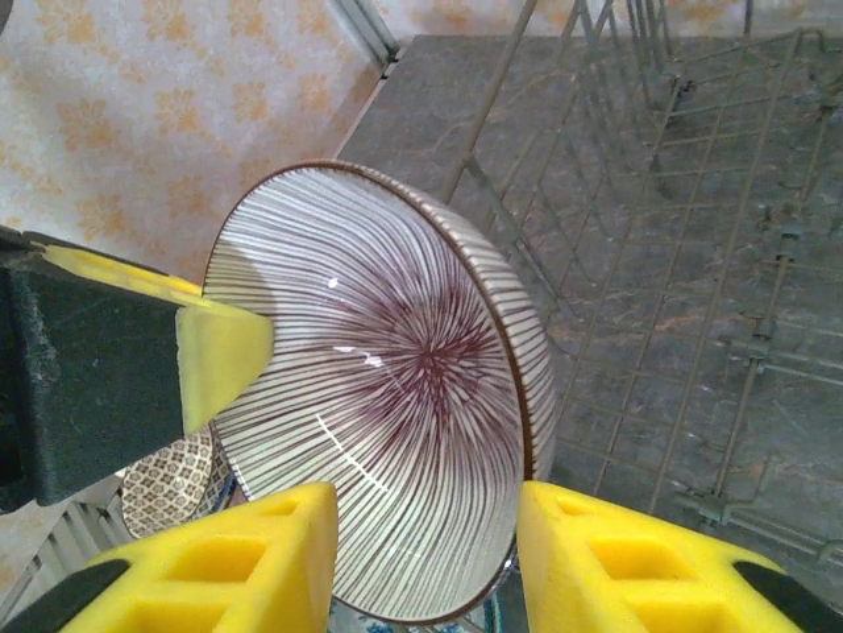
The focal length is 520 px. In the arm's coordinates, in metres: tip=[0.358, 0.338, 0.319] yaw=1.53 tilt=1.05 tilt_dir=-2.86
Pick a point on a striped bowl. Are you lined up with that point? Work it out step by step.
Striped bowl: at (402, 392)
Where the gripper would land if it went straight down: (502, 527)
Error right in the image ~ -0.037 m
Error up in the image ~ 0.045 m
Image right, in the arm's axes = (cos(yaw), sin(yaw)) = (cos(1.53), sin(1.53)) = (0.041, 0.999)
Image up, in the arm's axes = (-sin(yaw), cos(yaw)) = (-0.999, 0.041)
Move = error right * image right + error up * image up = -0.037 * (0.041, 0.999) + 0.045 * (-0.999, 0.041) = (-0.046, -0.035) m
Target = tip + move = (0.358, 0.338) + (-0.046, -0.035) = (0.312, 0.303) m
Distance to move = sqrt((-0.046)**2 + (-0.035)**2) = 0.058 m
Lined up (within 0.02 m)? 0.058 >= 0.02, so no
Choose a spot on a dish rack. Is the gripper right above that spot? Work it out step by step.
Dish rack: at (665, 210)
Where the gripper would land if it went straight down: (502, 527)
Error right in the image ~ 0.061 m
Error up in the image ~ 0.261 m
Image right, in the arm's axes = (cos(yaw), sin(yaw)) = (cos(1.53), sin(1.53)) = (0.041, 0.999)
Image up, in the arm's axes = (-sin(yaw), cos(yaw)) = (-0.999, 0.041)
Move = error right * image right + error up * image up = 0.061 * (0.041, 0.999) + 0.261 * (-0.999, 0.041) = (-0.258, 0.072) m
Target = tip + move = (0.358, 0.338) + (-0.258, 0.072) = (0.100, 0.410) m
Distance to move = sqrt((-0.258)**2 + 0.072**2) = 0.268 m
Lined up (within 0.02 m)? 0.268 >= 0.02, so no
